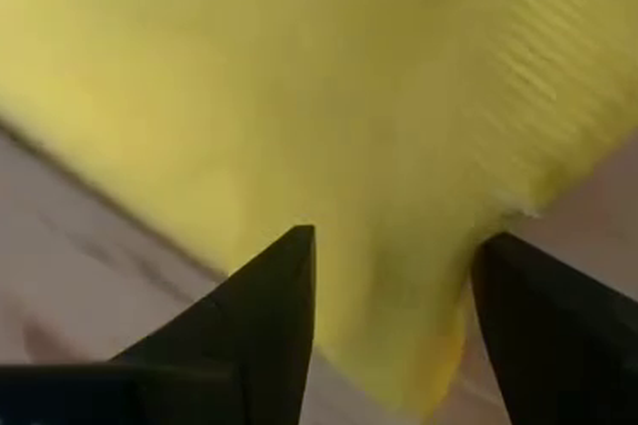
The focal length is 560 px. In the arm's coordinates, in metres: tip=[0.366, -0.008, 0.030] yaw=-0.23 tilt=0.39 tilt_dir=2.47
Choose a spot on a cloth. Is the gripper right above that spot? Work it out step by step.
Cloth: pixel (388, 48)
Spot straight below the gripper: (423, 221)
Error right in the image: about -0.012 m
Error up in the image: about 0.038 m
Image right, in the arm's axes = (cos(yaw), sin(yaw)) = (cos(-0.23), sin(-0.23)) = (0.974, -0.228)
Image up, in the arm's axes = (-sin(yaw), cos(yaw)) = (0.228, 0.974)
Move = error right * image right + error up * image up = -0.012 * (0.974, -0.228) + 0.038 * (0.228, 0.974) = (-0.003, 0.040) m
Target = tip + move = (0.366, -0.008) + (-0.003, 0.040) = (0.363, 0.032) m
Distance to move = sqrt((-0.003)^2 + 0.040^2) = 0.040 m
Lined up (within 0.02 m)? 0.040 >= 0.02, so no
